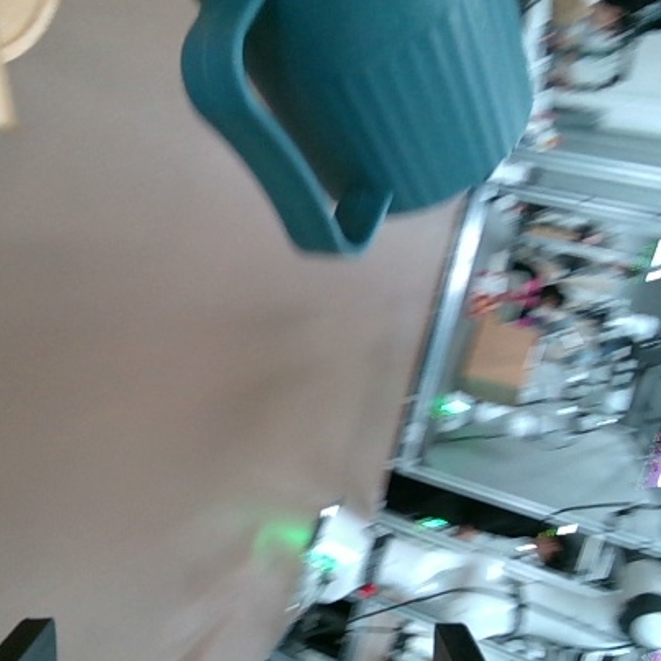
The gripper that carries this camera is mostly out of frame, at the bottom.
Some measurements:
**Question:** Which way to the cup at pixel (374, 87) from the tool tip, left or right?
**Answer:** right

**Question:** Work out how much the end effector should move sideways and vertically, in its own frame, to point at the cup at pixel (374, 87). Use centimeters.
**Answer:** right by 3.4 centimeters; up by 14.5 centimeters

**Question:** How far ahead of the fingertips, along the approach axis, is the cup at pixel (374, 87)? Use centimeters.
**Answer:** approx. 2.3 centimeters

